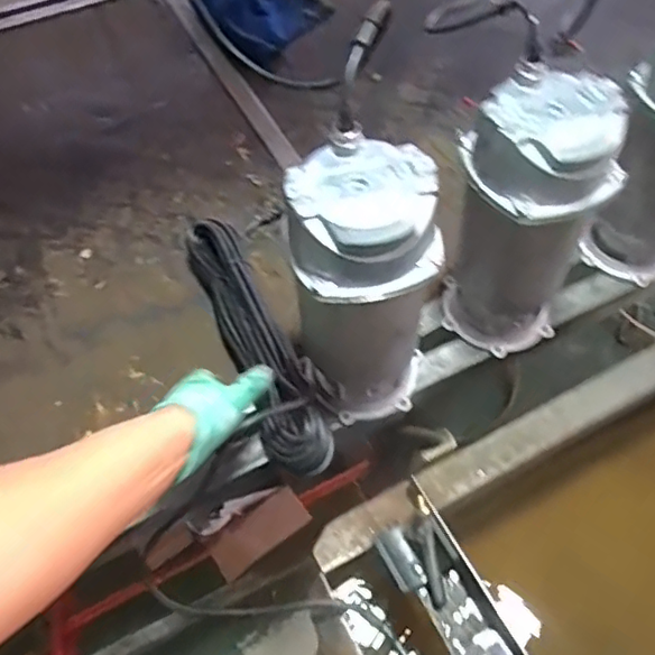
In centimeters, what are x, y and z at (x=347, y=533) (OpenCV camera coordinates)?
(2.0, 20.9, 63.8)

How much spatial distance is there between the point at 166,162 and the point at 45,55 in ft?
1.31

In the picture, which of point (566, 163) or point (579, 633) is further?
point (579, 633)

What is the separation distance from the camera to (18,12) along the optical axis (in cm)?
123.3

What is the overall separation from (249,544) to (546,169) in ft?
3.26

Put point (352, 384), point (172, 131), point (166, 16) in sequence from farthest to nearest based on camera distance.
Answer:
point (166, 16) → point (172, 131) → point (352, 384)

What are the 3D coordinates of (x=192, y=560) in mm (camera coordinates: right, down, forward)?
(-277, 476, 1284)

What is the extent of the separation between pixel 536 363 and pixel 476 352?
105.8cm

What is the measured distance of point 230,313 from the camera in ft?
2.46

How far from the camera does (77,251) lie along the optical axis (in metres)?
0.87

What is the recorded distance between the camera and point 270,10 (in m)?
1.17

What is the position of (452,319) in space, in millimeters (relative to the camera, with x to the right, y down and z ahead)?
(153, -10, 765)

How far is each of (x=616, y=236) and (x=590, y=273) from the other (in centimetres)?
5.6

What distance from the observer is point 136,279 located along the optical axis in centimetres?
83.6

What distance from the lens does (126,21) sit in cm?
123.0

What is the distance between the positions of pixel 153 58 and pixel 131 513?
3.033ft

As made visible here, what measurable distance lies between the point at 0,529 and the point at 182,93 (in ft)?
2.75

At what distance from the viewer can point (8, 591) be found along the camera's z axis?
0.36 metres

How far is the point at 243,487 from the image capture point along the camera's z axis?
133.6 centimetres

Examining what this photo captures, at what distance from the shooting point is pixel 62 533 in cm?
39.0

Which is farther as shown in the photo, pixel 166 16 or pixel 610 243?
pixel 166 16

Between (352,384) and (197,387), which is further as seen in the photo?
(352,384)

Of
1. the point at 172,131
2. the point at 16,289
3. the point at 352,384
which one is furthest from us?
the point at 172,131
